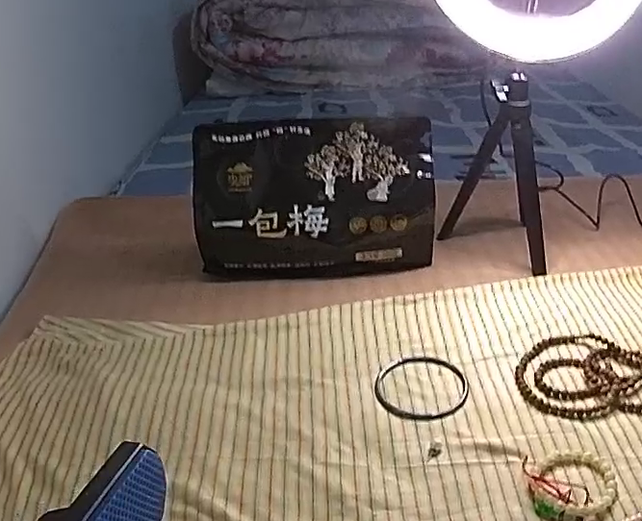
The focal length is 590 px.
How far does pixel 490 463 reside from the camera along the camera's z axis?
369 millimetres

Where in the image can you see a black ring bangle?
(422,388)

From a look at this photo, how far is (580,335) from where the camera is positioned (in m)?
0.472

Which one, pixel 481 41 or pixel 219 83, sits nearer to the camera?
pixel 481 41

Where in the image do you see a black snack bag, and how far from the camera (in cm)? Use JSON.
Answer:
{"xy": [315, 201], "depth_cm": 57.7}

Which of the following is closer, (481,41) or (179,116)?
(481,41)

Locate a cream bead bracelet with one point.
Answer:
(580, 490)

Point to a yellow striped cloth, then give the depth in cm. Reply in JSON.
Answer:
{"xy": [247, 446], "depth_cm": 40.2}

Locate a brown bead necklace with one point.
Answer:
[599, 373]

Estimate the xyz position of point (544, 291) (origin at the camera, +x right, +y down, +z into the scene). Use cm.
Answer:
(21.4, 2.9, 54.2)

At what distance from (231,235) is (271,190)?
5.8cm

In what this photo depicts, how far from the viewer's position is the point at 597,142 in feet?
3.205

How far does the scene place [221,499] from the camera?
36.0cm

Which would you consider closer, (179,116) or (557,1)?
(557,1)

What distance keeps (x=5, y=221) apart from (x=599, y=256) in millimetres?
659

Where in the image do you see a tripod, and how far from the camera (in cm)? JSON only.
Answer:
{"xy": [519, 137], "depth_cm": 56.2}

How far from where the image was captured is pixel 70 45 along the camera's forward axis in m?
0.745

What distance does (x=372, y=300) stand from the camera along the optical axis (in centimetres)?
55.9

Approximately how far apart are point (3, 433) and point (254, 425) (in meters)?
0.205

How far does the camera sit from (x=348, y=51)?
4.210ft

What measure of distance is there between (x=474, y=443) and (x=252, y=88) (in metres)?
1.098

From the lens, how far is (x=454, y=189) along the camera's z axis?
0.773 m

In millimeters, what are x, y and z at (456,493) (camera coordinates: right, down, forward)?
(84, 149, 351)
